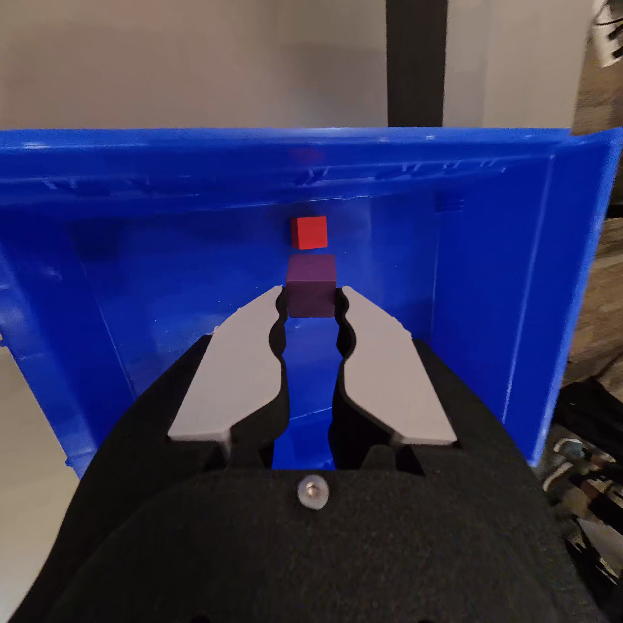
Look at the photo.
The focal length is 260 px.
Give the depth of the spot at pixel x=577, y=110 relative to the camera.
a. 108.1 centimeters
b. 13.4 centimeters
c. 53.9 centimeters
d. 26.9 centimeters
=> a. 108.1 centimeters
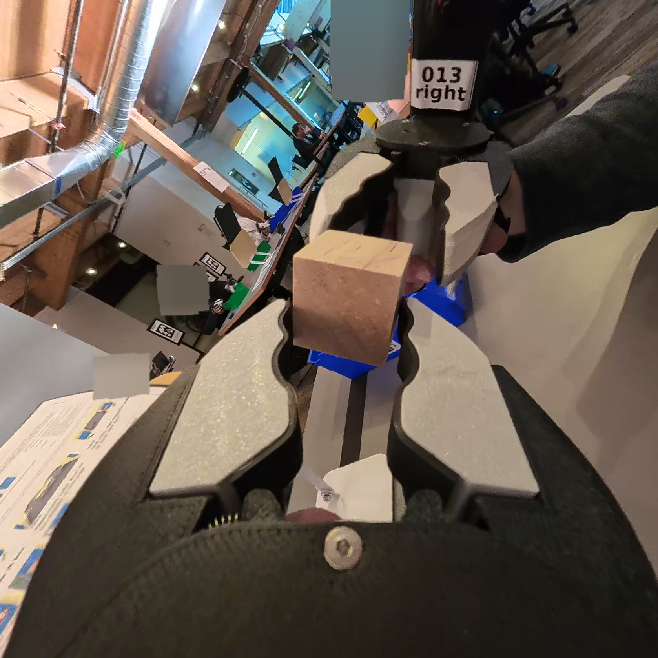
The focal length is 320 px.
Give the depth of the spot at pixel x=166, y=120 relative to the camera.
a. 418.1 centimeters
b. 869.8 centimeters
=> a. 418.1 centimeters
